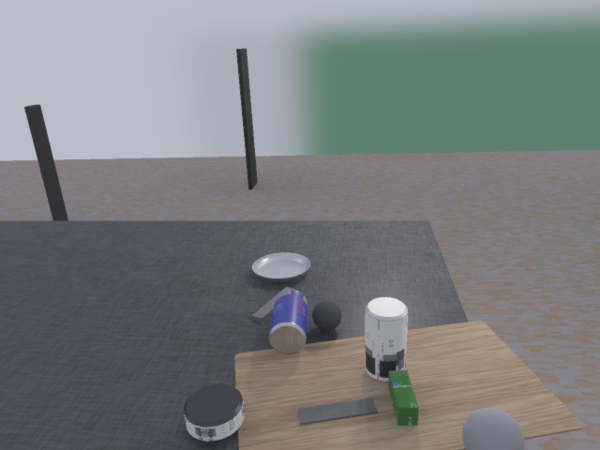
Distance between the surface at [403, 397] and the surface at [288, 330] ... 22.6 cm
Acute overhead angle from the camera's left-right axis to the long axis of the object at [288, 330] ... 88 degrees
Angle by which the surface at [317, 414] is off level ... 0 degrees
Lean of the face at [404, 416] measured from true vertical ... 0 degrees
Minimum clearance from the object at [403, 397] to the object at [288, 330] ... 15.8 cm
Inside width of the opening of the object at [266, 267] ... 13.8 cm
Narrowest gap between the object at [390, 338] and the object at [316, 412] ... 4.1 cm
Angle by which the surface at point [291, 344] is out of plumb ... 0 degrees
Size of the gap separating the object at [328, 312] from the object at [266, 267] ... 16.4 cm
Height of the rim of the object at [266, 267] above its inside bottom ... 1.6 cm
